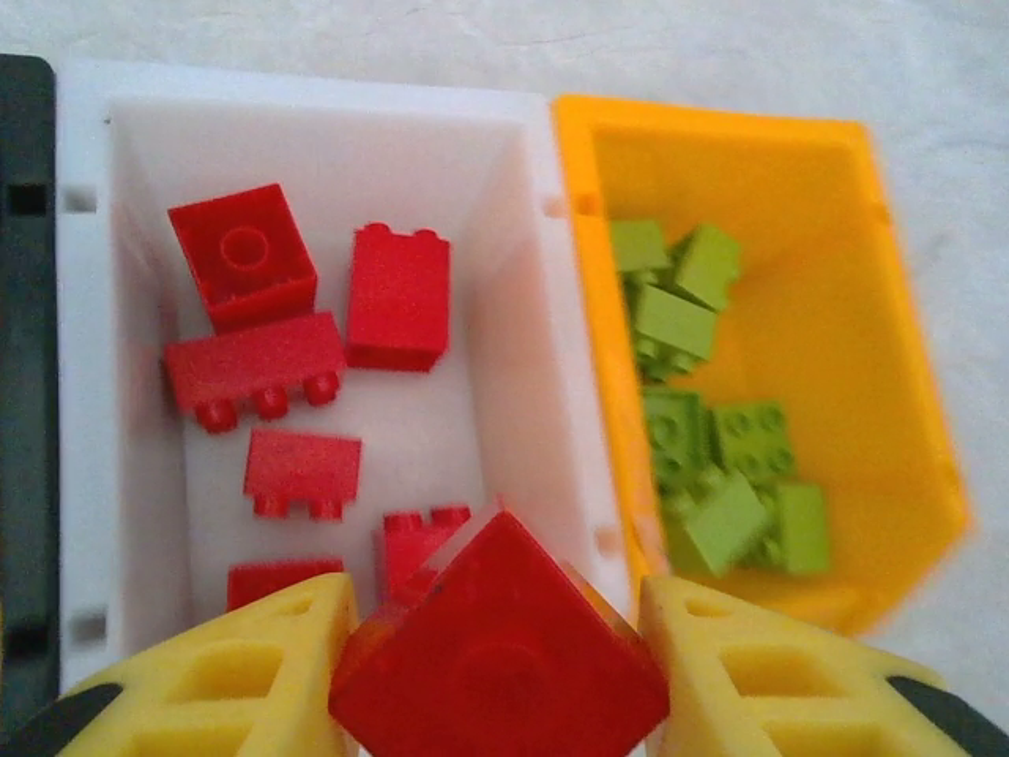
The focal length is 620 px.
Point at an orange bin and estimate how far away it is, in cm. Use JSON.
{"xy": [817, 338], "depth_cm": 22.9}
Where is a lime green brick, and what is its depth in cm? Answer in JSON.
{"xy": [751, 429], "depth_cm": 23.7}
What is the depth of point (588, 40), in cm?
28.2
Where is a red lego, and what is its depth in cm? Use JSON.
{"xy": [249, 264], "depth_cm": 17.7}
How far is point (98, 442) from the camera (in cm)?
12.4
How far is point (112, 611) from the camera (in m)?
0.119
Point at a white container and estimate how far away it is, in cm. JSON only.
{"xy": [155, 137], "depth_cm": 14.9}
